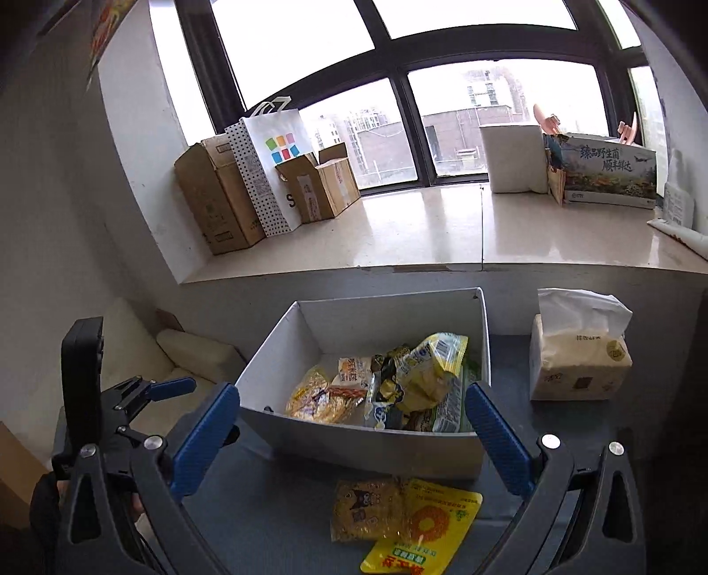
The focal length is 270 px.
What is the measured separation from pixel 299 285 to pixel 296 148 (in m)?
0.587

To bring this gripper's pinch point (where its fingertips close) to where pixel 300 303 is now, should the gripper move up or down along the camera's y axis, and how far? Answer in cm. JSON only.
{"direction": "up", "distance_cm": 4.1}

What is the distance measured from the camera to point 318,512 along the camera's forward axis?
25.6 cm

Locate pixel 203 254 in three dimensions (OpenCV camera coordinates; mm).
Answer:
(-543, -191, 898)

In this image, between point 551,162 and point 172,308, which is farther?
point 172,308

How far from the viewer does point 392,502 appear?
0.232 m

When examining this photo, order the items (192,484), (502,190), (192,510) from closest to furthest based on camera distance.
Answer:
(192,484) < (192,510) < (502,190)

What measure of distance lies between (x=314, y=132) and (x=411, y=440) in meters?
1.035

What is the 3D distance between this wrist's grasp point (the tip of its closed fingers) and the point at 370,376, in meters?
0.249

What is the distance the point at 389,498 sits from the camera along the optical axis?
23.7 cm

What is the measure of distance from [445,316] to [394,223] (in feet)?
1.003

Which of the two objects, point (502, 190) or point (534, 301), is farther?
point (502, 190)

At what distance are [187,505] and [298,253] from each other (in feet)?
1.849

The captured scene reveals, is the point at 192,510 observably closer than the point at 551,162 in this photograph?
Yes

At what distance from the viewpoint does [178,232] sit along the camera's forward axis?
79.7 centimetres

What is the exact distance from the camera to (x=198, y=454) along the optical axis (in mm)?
70

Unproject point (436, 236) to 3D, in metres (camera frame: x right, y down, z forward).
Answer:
(0.159, -0.127, 0.468)

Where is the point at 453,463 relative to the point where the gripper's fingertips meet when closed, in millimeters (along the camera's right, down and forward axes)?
(99, 114, 86)

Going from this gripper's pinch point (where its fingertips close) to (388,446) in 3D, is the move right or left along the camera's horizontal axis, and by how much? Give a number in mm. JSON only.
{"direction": "right", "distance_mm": 34}

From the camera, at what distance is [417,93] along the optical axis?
2.150 ft

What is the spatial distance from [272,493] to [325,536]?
0.098m

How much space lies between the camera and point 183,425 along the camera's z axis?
2.90 inches

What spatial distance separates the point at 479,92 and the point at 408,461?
0.946 meters

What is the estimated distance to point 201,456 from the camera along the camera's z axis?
71 mm

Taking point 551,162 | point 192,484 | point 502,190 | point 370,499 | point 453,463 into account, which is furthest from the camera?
point 502,190

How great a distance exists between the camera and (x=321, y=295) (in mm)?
531

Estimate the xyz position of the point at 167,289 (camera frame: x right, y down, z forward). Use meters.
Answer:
(-0.716, -0.064, 0.897)
